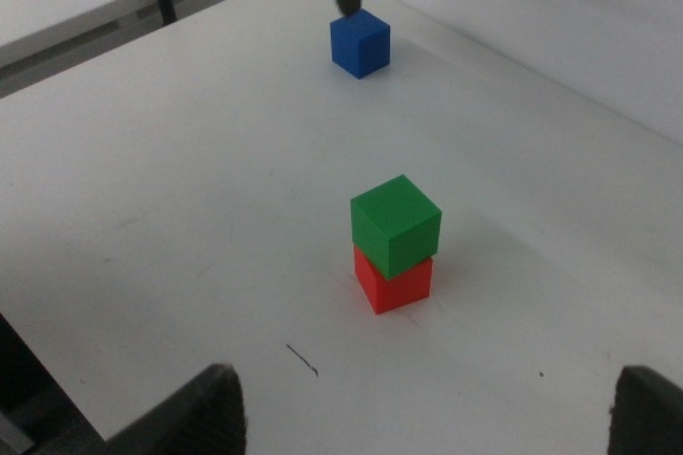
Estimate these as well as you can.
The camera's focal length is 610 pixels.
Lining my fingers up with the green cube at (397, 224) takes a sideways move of 9 millimetres to the left.
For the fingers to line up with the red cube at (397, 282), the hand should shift 9 millimetres to the left.
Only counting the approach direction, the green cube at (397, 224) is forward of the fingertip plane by 320 millimetres.
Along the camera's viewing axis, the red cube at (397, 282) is 496 millimetres out.
